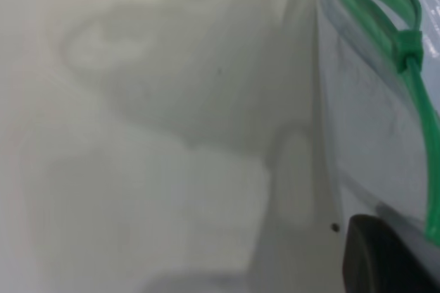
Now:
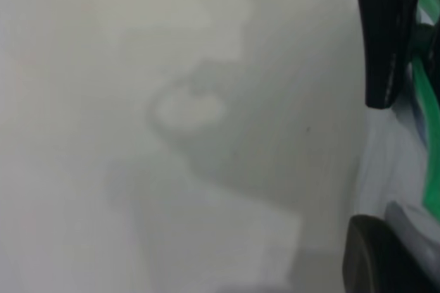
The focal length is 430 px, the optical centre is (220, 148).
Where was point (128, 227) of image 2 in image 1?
[31, 173]
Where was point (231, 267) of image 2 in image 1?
[140, 209]
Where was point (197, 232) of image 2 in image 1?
[105, 176]
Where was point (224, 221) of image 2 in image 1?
[134, 166]
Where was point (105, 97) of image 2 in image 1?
[6, 40]
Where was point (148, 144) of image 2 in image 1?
[53, 89]
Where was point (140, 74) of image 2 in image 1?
[45, 17]
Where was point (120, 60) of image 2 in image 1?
[23, 2]
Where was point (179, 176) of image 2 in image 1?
[87, 122]
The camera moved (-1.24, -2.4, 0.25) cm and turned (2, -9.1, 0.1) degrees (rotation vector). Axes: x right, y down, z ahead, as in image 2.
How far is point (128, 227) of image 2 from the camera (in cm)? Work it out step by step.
Match in image 1: (31, 173)
Lens distortion: small
Without the rotation = (31, 173) rotated by (-2, 9.1, -0.1) degrees = (107, 187)
Shift in y = 187 − 227 = -40 px
Pixels from centre = 187 − 148 = 39 px
Depth = (focal length × move down − pixels from centre × move ahead) ÷ shift = (430 × (-2.4) − 39 × 0.25) ÷ (-40) = (-1032 − 9.75) ÷ (-40) = -1041.75 ÷ (-40) = 26.0 cm
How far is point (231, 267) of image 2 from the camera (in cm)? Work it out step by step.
Match in image 1: (140, 209)
Lens distortion: small
Without the rotation = (140, 209) rotated by (-2, 9.1, -0.1) degrees = (209, 223)
Shift in y = 223 − 267 = -44 px
Pixels from centre = 223 − 148 = 75 px
Depth = (focal length × move down − pixels from centre × move ahead) ÷ shift = (430 × (-2.4) − 75 × 0.25) ÷ (-44) = (-1032 − 18.75) ÷ (-44) = -1050.75 ÷ (-44) = 23.9 cm
